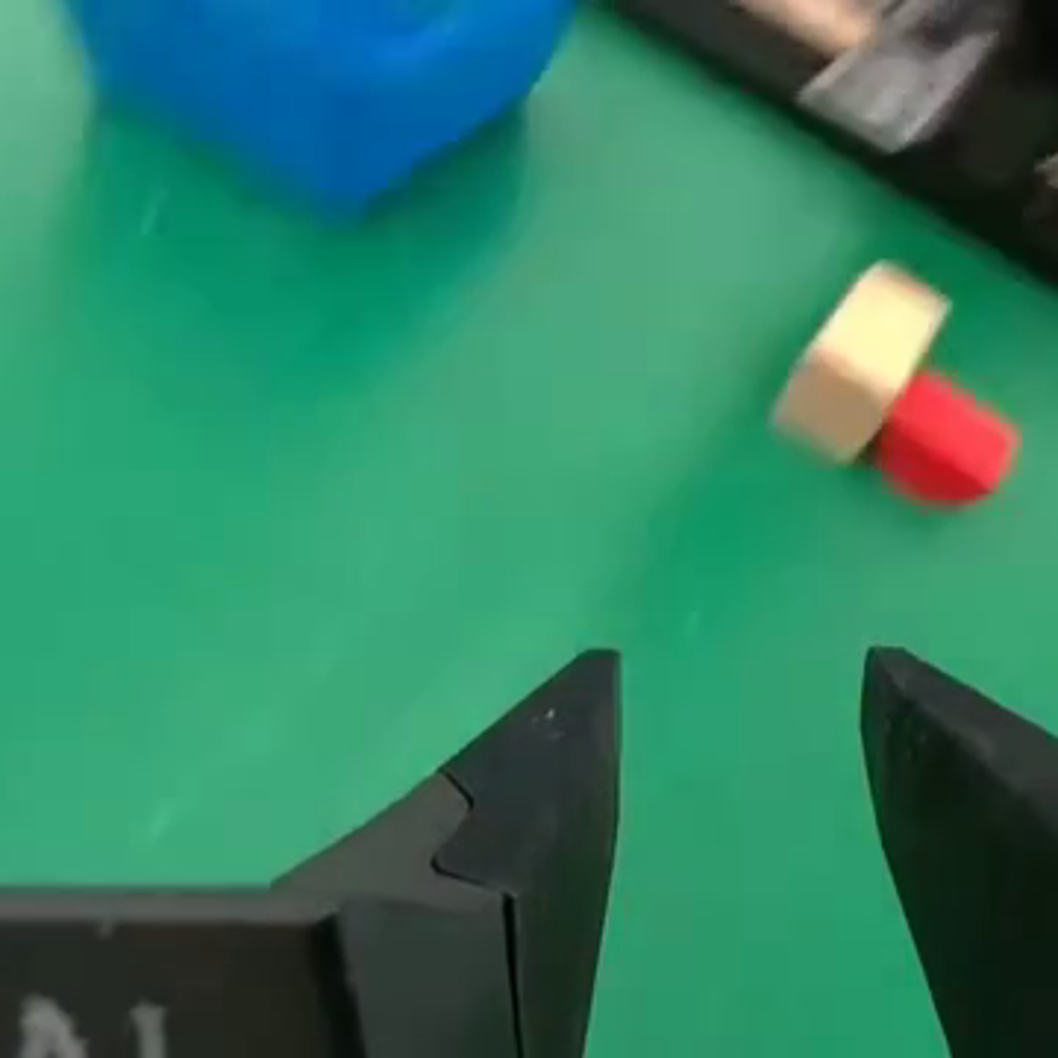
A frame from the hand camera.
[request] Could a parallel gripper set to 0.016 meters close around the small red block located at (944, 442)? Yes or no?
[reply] no
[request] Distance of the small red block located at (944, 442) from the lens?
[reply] 11 inches
